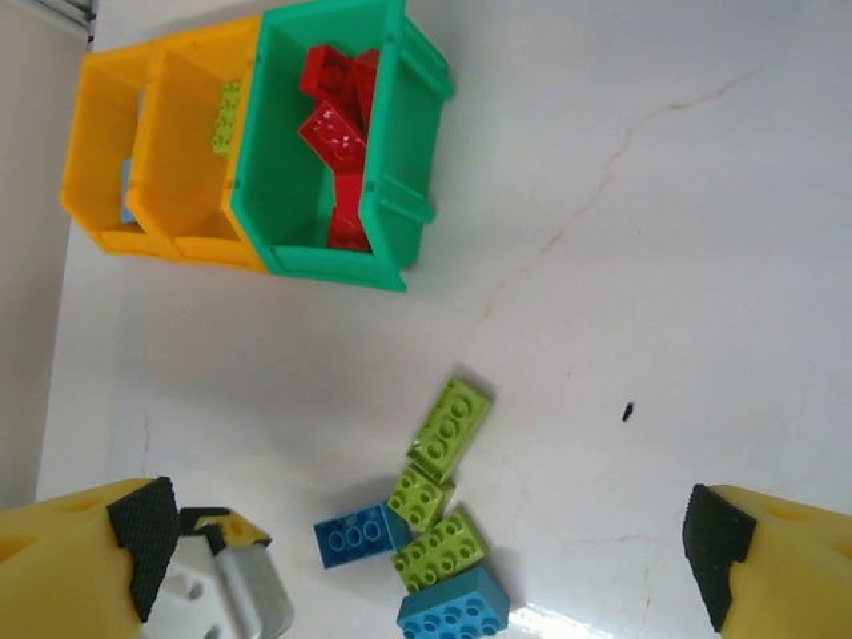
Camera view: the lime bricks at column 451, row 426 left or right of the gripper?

right

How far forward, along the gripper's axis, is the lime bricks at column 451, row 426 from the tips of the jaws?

20.4 centimetres

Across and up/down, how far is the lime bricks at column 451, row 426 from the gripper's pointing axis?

right by 1.5 centimetres and down by 14.3 centimetres

